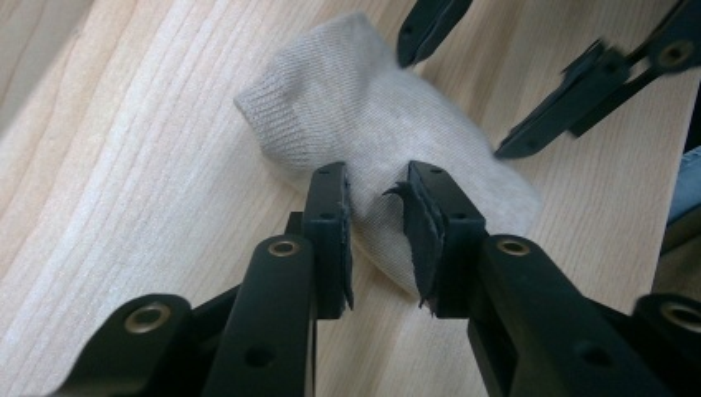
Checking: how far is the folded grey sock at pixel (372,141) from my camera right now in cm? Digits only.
9.1
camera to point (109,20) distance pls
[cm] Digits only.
13.6
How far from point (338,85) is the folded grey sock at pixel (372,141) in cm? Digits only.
1.6
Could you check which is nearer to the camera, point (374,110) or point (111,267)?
point (374,110)
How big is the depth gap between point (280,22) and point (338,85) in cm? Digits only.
5.4
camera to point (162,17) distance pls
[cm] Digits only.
13.8
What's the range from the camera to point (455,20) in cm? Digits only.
11.4
